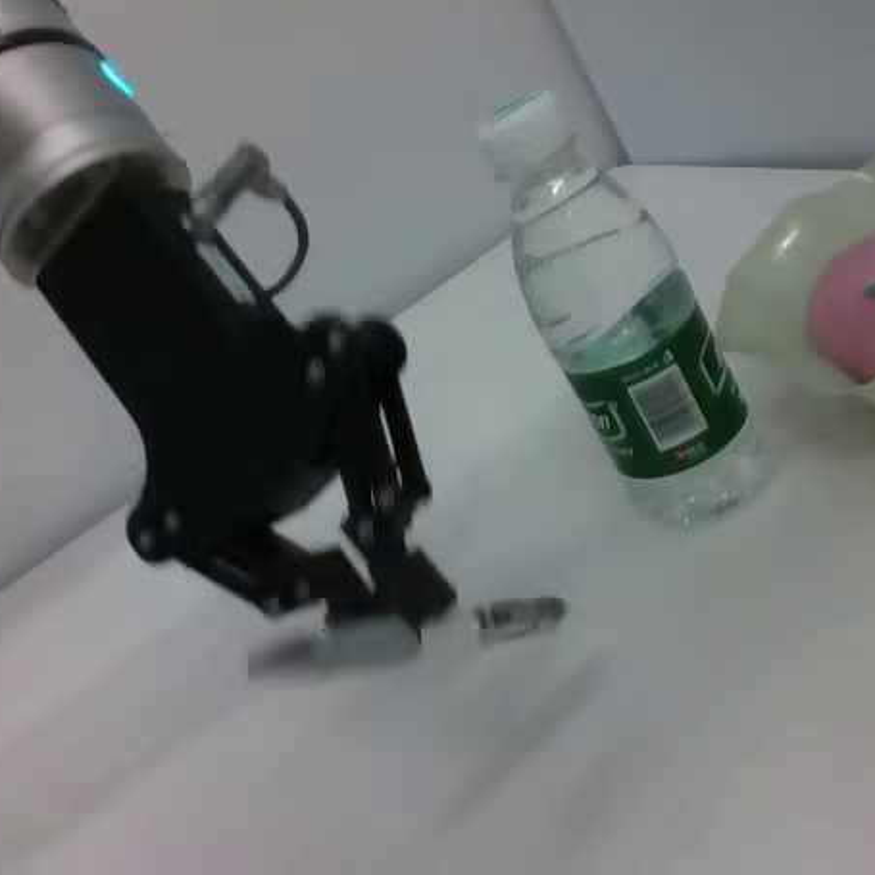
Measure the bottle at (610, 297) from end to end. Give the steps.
True size ~ 17.7 cm
Opposite edges: (512, 102), (718, 513)
Apparent size = sqrt((718 - 512)**2 + (513 - 102)**2) = 460 px
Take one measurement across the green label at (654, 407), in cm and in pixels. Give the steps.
True size ~ 5.5 cm
Opposite edges: (599, 436), (728, 371)
Apparent size = sqrt((728 - 599)**2 + (436 - 371)**2) = 144 px
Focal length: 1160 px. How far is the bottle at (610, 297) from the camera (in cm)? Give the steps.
Depth = focal length * true size / apparent size = 1160 * 17.7 / 460 = 44.6 cm
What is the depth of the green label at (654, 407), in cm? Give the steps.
Depth = focal length * true size / apparent size = 1160 * 5.5 / 144 = 44.3 cm
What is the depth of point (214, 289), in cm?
30.8
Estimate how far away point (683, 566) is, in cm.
45.0
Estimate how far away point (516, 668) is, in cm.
44.8
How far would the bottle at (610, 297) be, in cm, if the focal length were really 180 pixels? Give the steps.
Depth = focal length * true size / apparent size = 180 * 17.7 / 460 = 6.9 cm
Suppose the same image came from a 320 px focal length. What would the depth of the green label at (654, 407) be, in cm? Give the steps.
Depth = focal length * true size / apparent size = 320 * 5.5 / 144 = 12.2 cm
